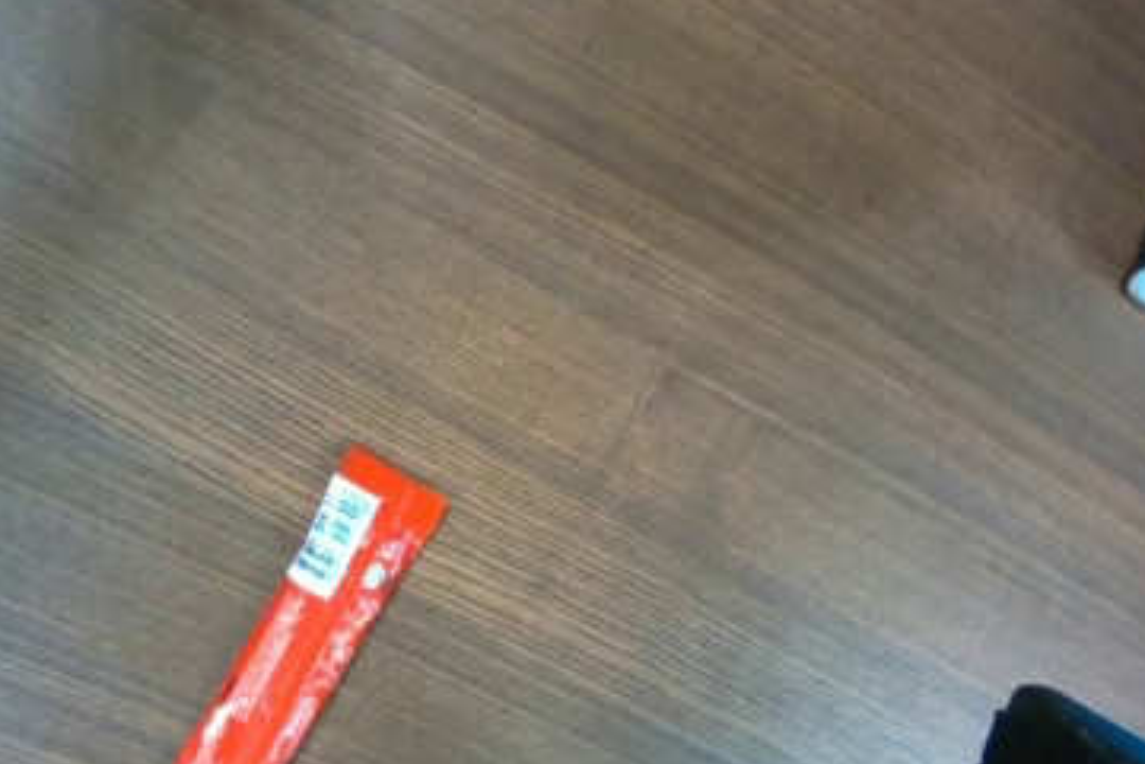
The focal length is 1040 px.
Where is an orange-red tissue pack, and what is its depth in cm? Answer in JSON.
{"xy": [383, 510], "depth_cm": 31.4}
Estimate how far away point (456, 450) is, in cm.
32.0
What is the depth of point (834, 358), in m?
0.348
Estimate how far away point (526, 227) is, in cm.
32.5
